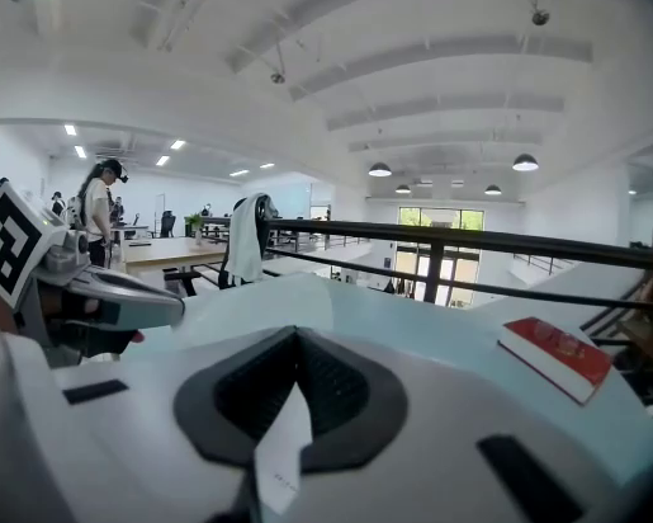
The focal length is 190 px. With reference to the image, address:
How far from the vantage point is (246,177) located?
17.485 ft

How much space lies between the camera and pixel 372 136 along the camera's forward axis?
4.754m

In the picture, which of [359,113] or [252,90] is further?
[359,113]

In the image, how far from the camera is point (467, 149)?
438.7 centimetres

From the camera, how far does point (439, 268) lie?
2.651 ft

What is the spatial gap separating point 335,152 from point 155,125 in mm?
4552

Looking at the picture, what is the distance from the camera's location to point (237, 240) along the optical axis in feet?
3.358

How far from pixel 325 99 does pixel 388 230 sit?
14.000 ft

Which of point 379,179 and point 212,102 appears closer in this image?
point 212,102

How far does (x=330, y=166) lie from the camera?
16.299 feet

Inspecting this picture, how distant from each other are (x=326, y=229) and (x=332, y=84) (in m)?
3.570

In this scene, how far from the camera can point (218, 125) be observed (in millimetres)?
2329

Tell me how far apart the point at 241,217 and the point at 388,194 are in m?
6.150

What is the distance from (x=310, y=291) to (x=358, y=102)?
4.633 meters

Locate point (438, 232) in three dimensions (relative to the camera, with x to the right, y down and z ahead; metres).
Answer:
(0.473, -0.110, 0.760)

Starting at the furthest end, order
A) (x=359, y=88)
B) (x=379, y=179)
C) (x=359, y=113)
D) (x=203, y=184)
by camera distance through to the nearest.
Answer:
(x=379, y=179), (x=203, y=184), (x=359, y=113), (x=359, y=88)

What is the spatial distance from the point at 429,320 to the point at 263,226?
0.847m

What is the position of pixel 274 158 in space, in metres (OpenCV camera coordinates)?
(-1.031, -2.094, 3.443)

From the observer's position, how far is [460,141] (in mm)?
3982

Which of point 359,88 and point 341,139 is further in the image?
point 341,139

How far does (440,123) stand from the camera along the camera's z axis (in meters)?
3.728

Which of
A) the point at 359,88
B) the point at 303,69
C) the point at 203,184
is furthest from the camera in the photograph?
the point at 203,184

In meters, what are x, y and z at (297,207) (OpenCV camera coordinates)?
(-0.847, -1.579, 5.419)
